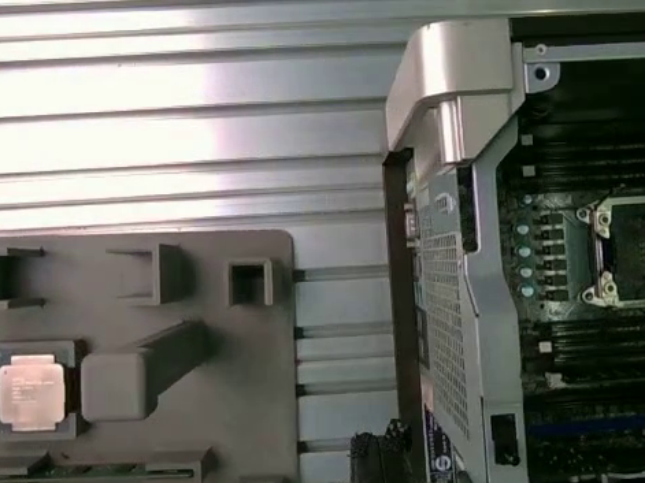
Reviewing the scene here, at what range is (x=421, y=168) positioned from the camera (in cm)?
31.9

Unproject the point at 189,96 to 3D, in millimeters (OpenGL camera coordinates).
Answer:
(-93, 102, -387)

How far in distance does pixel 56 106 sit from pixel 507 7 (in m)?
0.328

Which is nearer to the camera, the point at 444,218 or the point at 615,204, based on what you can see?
the point at 444,218

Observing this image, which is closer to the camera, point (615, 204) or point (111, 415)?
point (111, 415)

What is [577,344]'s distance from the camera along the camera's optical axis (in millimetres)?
356

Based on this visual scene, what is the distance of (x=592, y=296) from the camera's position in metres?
0.358

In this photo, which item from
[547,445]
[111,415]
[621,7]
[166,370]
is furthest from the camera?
[621,7]

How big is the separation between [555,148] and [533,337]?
0.422 ft

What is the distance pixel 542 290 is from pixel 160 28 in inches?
12.72

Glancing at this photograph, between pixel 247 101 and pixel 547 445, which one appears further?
pixel 247 101

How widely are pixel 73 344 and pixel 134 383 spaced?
154 millimetres

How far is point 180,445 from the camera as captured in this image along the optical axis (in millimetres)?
373

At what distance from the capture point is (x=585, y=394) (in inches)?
14.01

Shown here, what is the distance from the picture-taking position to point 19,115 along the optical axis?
389 millimetres

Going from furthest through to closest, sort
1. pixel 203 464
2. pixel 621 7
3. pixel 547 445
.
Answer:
pixel 621 7 → pixel 203 464 → pixel 547 445

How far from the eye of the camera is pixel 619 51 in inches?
8.44

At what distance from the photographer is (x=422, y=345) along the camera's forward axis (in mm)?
347

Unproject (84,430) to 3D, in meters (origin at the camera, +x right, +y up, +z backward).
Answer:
(-0.161, -0.128, -0.371)

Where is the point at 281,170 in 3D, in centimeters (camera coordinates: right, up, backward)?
(-2.9, 5.0, -38.5)

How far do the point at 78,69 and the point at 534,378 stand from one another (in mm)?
382

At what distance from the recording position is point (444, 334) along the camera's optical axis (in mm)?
276

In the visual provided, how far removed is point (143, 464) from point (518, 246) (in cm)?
29.0
